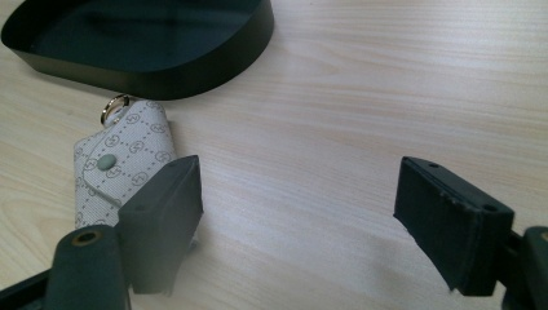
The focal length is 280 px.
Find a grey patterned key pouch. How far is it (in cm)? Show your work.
Position in the image: (120, 156)
Endpoints: (76, 203), (162, 108)
Span in pixels = √((162 - 76)² + (203 - 108)²) = 128 px
Actual span ≈ 7.5 cm
Distance from the camera = focal length × actual span / span in pixels = 280 × 7.5 / 128 = 16.4 cm
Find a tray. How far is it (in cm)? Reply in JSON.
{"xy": [157, 49], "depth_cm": 25.5}
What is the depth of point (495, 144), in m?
0.146
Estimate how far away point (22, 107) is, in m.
0.255
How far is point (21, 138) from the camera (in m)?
0.231
